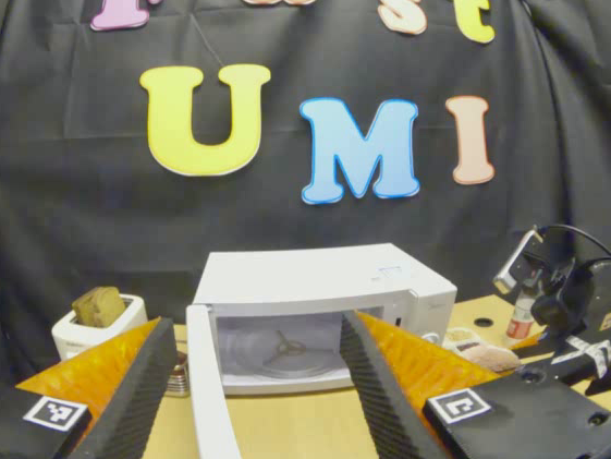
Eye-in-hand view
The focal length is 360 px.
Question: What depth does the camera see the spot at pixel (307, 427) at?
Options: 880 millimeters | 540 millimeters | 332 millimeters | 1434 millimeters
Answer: 540 millimeters

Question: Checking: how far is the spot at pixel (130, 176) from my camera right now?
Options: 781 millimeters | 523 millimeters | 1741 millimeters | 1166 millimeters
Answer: 781 millimeters

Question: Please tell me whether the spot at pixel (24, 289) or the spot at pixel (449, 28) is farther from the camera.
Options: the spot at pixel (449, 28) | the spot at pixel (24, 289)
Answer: the spot at pixel (449, 28)

